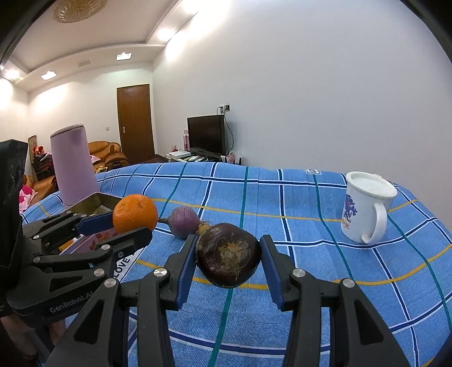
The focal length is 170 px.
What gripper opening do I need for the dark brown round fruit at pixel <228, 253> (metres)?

0.041 m

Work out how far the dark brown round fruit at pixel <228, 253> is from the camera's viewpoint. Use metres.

0.099 m

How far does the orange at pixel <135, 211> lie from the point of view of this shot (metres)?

0.137 m

